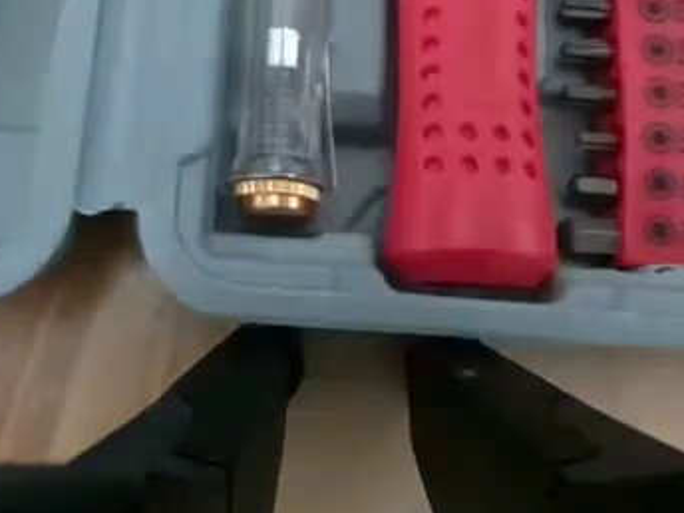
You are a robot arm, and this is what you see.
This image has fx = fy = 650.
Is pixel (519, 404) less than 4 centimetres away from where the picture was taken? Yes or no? no
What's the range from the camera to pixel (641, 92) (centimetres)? 10.4 centimetres
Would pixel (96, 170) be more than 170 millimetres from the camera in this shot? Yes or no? no
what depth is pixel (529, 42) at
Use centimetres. 9.8 centimetres
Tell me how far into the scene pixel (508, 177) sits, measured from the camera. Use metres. 0.092 metres
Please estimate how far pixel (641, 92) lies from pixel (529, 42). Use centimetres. 2.0 centimetres
